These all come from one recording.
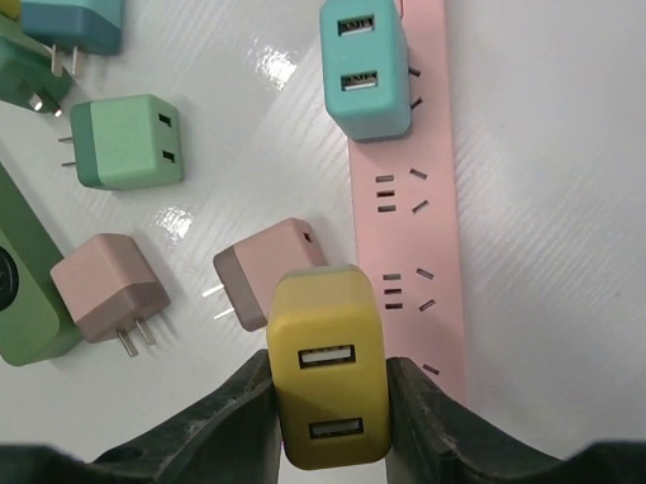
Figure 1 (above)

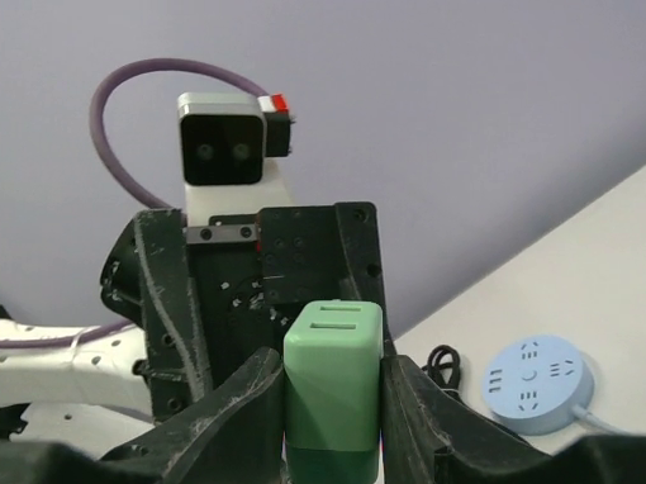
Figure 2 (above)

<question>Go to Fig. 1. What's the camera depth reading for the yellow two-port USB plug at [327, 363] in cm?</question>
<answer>It's about 11.2 cm away.</answer>
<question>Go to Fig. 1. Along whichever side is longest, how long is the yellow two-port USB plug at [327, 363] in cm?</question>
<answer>I make the yellow two-port USB plug at [327, 363] about 5.1 cm.</answer>
